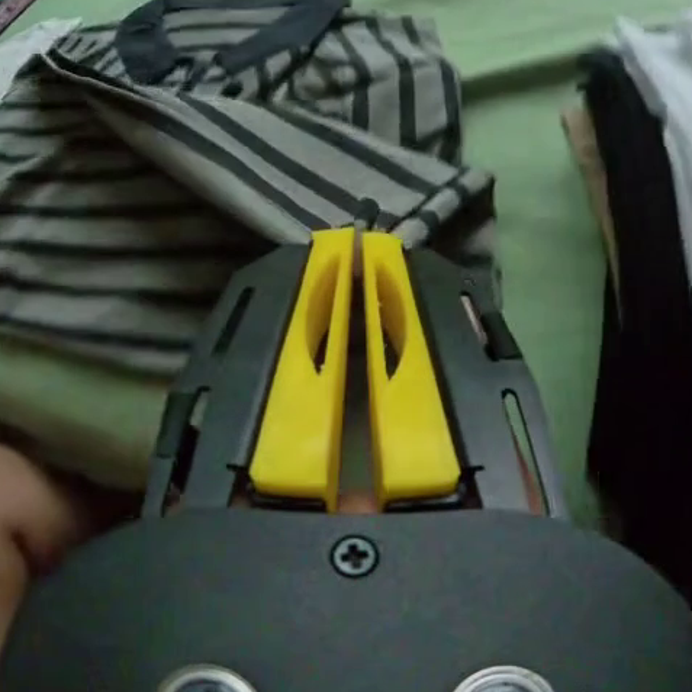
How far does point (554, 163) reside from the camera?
0.881ft

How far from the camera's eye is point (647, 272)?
180mm

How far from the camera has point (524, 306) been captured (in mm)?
253

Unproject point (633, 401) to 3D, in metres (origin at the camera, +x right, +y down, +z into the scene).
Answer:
(0.161, 0.039, 0.199)

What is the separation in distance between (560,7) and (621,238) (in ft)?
1.096

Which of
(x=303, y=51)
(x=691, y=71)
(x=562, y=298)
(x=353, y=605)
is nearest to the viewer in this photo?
(x=353, y=605)

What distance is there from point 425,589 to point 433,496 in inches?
0.76

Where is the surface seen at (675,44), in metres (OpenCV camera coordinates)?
(0.192, -0.160, 0.139)

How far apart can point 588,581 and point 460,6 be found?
491 millimetres

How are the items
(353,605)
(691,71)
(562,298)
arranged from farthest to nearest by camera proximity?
1. (562,298)
2. (691,71)
3. (353,605)

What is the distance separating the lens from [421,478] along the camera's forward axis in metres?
0.067

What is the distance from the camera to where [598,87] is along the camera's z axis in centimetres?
20.9

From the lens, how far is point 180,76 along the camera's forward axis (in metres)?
0.326

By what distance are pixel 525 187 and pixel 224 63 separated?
304 millimetres

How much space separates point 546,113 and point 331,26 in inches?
8.80

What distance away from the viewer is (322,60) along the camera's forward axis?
0.294m

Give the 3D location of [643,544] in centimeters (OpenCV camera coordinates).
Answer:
(15.8, 12.0, 17.9)

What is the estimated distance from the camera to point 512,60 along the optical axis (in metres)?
0.277

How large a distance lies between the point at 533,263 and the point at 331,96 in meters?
0.202

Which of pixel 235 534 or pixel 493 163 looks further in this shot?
pixel 493 163

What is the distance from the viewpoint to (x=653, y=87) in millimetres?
149

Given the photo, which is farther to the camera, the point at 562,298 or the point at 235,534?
the point at 562,298

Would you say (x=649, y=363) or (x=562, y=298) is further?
(x=562, y=298)
